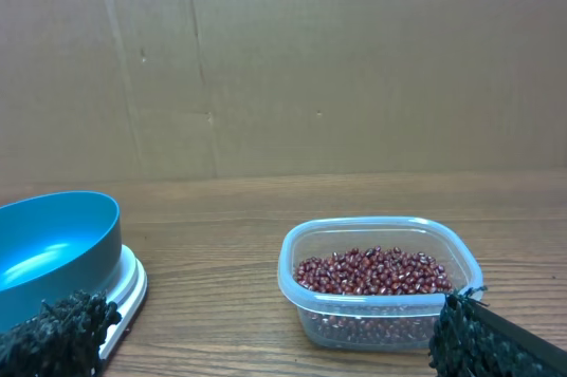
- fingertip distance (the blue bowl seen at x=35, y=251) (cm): 38.7
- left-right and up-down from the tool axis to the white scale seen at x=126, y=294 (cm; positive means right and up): [-14.8, -16.4]
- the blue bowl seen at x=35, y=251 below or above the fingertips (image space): above
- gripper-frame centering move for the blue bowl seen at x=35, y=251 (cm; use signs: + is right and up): [-26.6, -14.8]
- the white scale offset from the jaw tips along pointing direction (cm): 19.0
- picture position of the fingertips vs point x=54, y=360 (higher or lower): higher
